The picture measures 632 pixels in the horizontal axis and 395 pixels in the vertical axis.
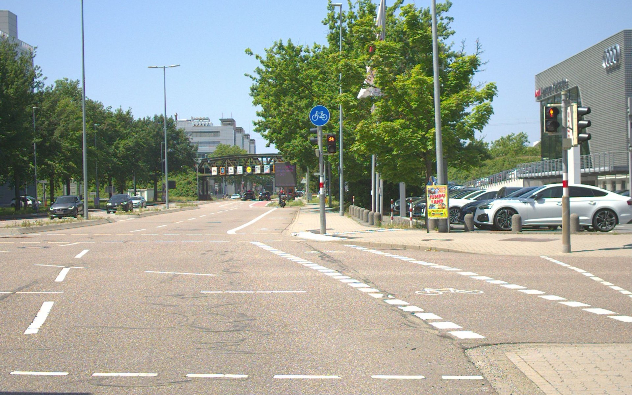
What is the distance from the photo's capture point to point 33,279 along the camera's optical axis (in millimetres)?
17165

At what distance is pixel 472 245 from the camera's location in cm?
2496

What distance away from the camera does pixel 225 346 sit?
10.1 metres

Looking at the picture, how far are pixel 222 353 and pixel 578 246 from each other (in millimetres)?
14672

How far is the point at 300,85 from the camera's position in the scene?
64994mm

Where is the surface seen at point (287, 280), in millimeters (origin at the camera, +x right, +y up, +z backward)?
(-399, -1293, -16815)

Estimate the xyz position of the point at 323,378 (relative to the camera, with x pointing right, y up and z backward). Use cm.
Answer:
(7, -139, -859)

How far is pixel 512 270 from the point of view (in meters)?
18.4

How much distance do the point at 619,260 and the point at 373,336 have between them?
36.1 ft

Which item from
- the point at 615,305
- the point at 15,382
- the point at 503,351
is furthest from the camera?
the point at 615,305

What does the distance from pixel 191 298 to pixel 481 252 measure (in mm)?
10829

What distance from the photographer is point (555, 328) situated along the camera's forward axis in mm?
11391

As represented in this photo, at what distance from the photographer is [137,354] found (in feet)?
31.9

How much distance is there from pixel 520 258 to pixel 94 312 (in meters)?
10.6

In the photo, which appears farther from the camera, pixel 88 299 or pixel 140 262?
pixel 140 262

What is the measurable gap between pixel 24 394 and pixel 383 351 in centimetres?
331

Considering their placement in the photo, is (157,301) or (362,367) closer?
(362,367)

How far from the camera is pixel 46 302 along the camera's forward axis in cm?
1386

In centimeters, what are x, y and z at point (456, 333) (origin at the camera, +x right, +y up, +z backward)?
(139, -136, -1099)

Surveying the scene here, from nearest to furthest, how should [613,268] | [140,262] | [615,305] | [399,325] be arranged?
[399,325], [615,305], [613,268], [140,262]

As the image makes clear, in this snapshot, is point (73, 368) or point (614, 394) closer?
point (614, 394)

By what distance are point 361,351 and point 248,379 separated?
1701 mm

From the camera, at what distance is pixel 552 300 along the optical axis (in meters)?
13.9
